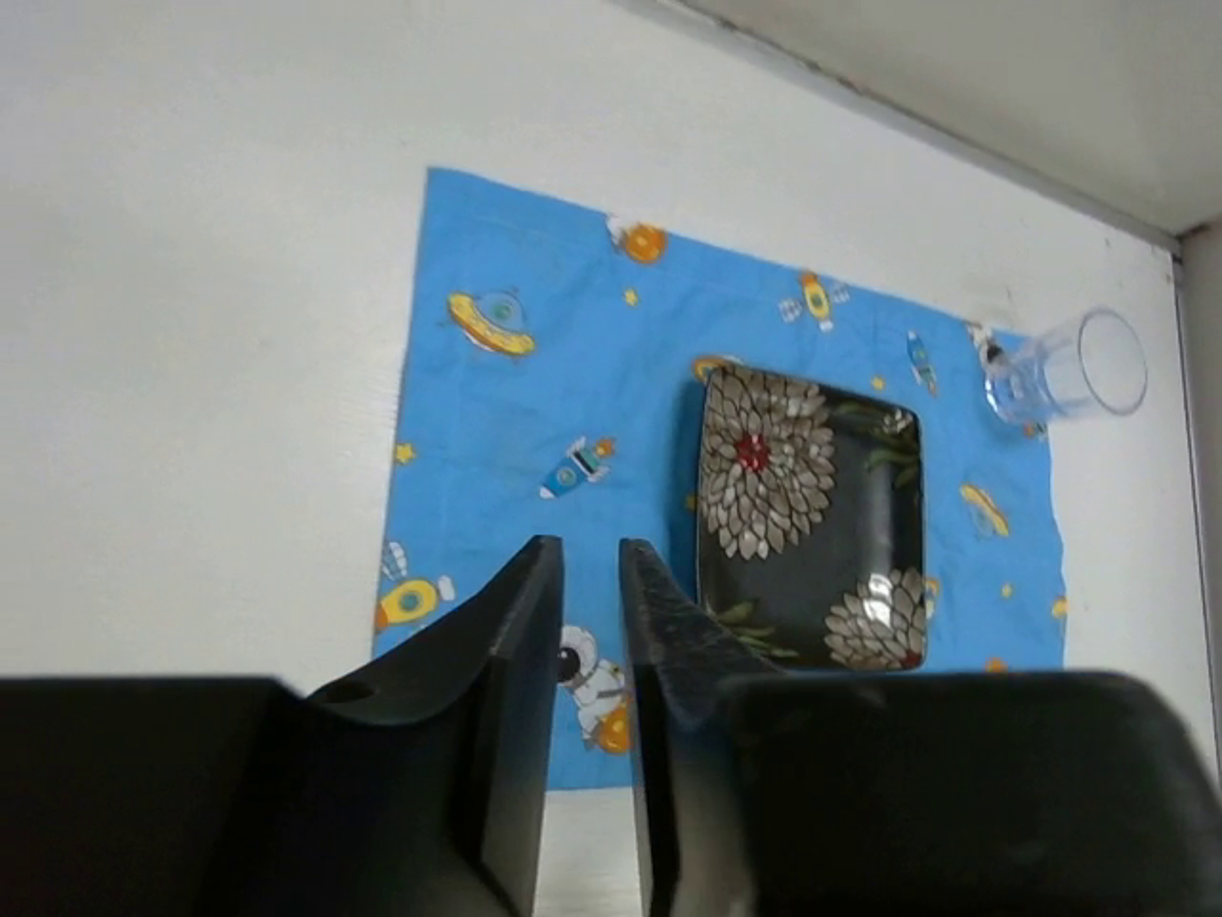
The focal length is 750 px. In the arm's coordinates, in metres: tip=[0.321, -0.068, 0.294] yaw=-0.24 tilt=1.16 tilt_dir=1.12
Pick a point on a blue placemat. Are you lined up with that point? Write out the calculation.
Blue placemat: pixel (569, 323)
Spot straight below the gripper: (384, 606)
Error right in the picture ~ 0.102 m
Error up in the picture ~ 0.175 m
Picture right, in the arm's axes = (cos(yaw), sin(yaw)) = (cos(-0.24), sin(-0.24)) = (0.971, -0.238)
Picture up, in the arm's axes = (-sin(yaw), cos(yaw)) = (0.238, 0.971)
Move = error right * picture right + error up * picture up = 0.102 * (0.971, -0.238) + 0.175 * (0.238, 0.971) = (0.141, 0.146) m
New position = tip + move = (0.321, -0.068) + (0.141, 0.146) = (0.462, 0.078) m
Distance to move = sqrt(0.141**2 + 0.146**2) = 0.203 m
Lined up (within 0.02 m)? 0.203 >= 0.02, so no
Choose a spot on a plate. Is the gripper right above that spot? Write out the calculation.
Plate: pixel (812, 497)
Spot straight below the gripper: (384, 606)
Error right in the picture ~ 0.284 m
Error up in the picture ~ 0.077 m
Picture right, in the arm's axes = (cos(yaw), sin(yaw)) = (cos(-0.24), sin(-0.24)) = (0.971, -0.238)
Picture up, in the arm's axes = (-sin(yaw), cos(yaw)) = (0.238, 0.971)
Move = error right * picture right + error up * picture up = 0.284 * (0.971, -0.238) + 0.077 * (0.238, 0.971) = (0.294, 0.007) m
New position = tip + move = (0.321, -0.068) + (0.294, 0.007) = (0.615, -0.061) m
Distance to move = sqrt(0.294**2 + 0.007**2) = 0.294 m
Lined up (within 0.02 m)? 0.294 >= 0.02, so no
